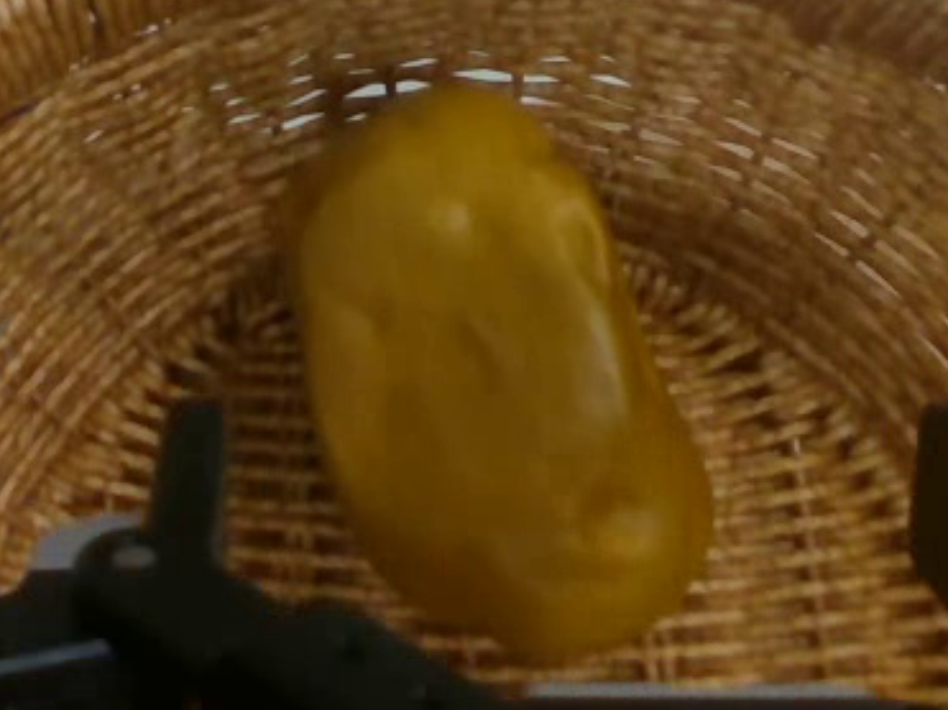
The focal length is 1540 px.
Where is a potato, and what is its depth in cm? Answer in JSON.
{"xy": [496, 374], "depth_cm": 22.1}
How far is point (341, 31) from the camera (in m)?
0.256
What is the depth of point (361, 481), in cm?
22.6
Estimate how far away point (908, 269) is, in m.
0.253
